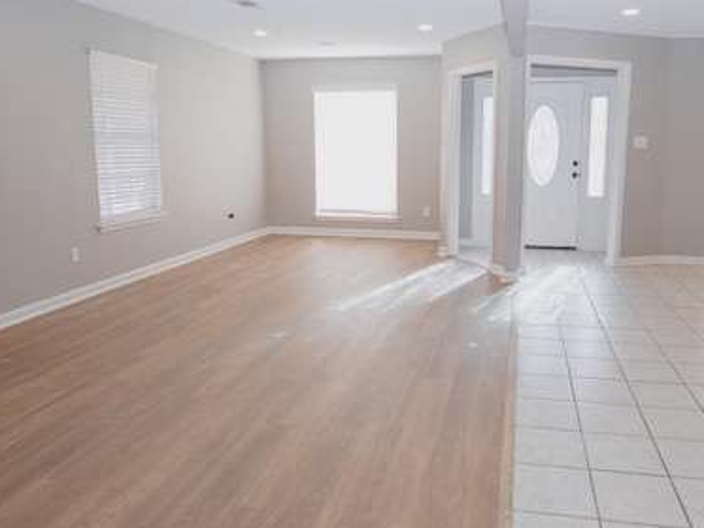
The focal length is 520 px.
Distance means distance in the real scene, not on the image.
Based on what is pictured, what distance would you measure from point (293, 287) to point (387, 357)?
1.83 metres

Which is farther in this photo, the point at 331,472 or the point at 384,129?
the point at 384,129

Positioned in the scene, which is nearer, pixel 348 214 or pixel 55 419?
pixel 55 419

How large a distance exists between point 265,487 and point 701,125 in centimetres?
540

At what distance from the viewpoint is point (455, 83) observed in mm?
5466

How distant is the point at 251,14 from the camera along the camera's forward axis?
457 cm

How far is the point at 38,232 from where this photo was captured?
14.4ft

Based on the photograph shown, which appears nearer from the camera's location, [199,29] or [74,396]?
[74,396]

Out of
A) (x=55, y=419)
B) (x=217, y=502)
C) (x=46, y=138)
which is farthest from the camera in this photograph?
(x=46, y=138)

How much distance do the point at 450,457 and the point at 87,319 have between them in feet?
10.3

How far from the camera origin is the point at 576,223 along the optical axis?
6142 mm

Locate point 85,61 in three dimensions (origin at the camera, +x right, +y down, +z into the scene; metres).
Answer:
(-2.16, -1.71, 4.59)

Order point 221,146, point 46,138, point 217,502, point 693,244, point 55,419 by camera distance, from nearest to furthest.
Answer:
point 217,502, point 55,419, point 46,138, point 693,244, point 221,146

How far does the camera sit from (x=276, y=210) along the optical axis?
7.73m

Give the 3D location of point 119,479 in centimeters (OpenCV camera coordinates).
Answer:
(-91, 86, 238)

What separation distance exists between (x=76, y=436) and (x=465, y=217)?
4.94 metres

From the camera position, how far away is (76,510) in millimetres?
2219

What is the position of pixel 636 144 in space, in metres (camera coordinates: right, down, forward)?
(3.03, -1.27, 5.05)

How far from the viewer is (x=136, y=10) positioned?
466 cm

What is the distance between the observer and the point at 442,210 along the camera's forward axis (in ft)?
20.1

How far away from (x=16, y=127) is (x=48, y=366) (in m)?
1.80

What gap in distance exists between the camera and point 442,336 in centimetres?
369

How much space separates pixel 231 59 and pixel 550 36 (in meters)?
3.89
